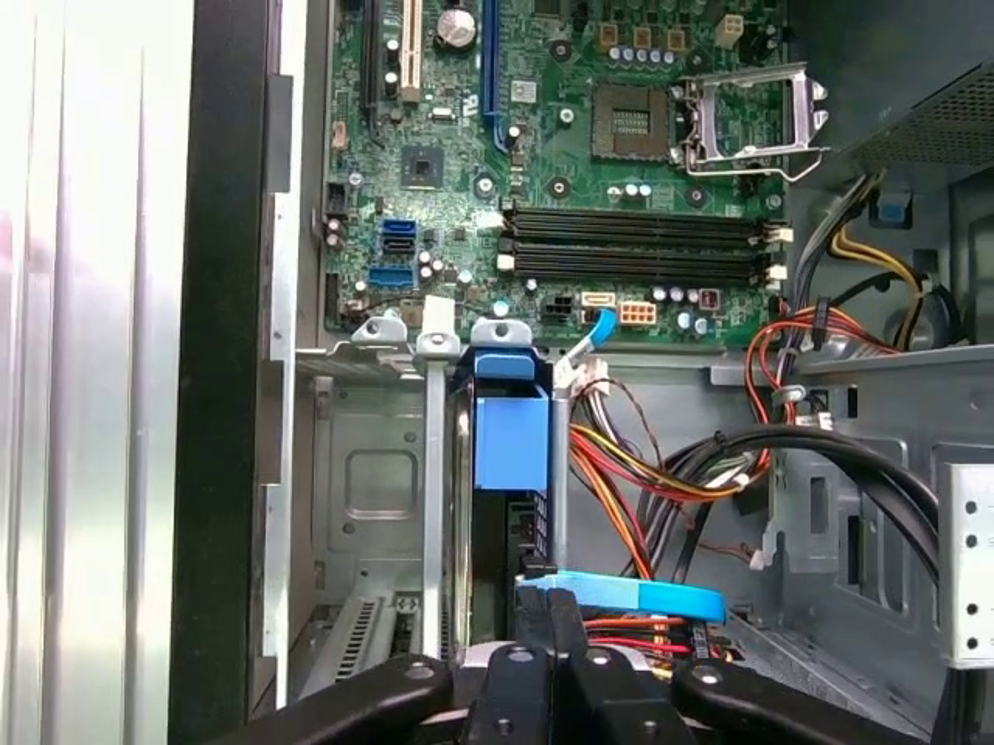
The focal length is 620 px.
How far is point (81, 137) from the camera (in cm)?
32.0
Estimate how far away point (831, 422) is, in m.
0.292
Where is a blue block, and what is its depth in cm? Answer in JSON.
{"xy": [513, 426], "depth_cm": 17.6}
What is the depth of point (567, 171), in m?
0.327
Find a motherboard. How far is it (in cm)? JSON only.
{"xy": [513, 179], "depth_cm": 32.4}
